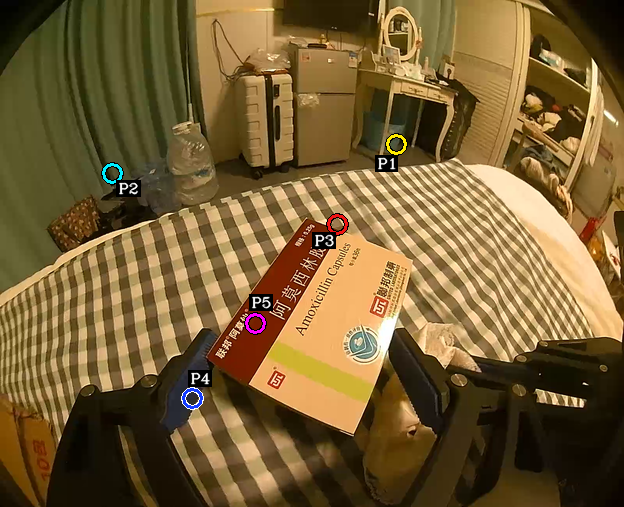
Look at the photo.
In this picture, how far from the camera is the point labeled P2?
I'd say 123.9 cm.
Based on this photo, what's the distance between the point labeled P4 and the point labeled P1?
roughly 206.0 cm
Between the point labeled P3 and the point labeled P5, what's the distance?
My estimate is 10.7 cm.
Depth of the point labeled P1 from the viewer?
Its depth is about 166.0 cm.
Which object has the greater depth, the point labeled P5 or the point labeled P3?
My answer is the point labeled P3.
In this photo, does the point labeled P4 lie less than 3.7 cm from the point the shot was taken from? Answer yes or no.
no
